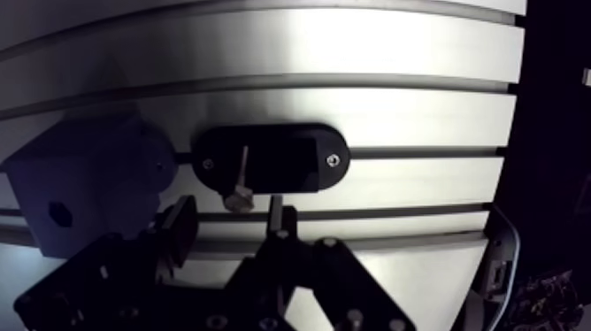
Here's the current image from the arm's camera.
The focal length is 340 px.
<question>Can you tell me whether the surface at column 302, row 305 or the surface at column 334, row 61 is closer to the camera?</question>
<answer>The surface at column 334, row 61</answer>
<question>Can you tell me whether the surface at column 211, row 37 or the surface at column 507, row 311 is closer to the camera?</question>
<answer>The surface at column 211, row 37</answer>
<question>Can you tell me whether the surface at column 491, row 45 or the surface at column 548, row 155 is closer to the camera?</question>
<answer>The surface at column 491, row 45</answer>
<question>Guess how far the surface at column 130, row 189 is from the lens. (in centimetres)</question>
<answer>~19.5 cm</answer>
